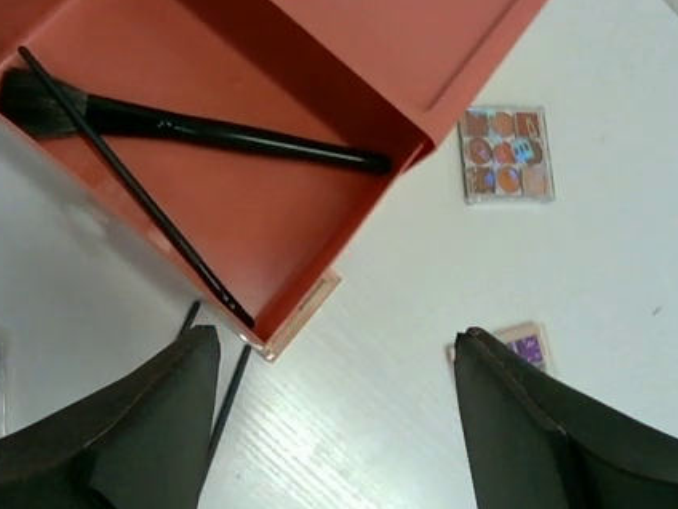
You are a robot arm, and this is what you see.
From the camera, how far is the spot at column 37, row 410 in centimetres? 34.6
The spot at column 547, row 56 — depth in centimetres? 47.4
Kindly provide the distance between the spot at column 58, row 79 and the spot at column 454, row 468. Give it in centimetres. 31.8
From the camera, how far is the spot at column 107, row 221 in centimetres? 37.1
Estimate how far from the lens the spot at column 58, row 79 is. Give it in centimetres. 29.2
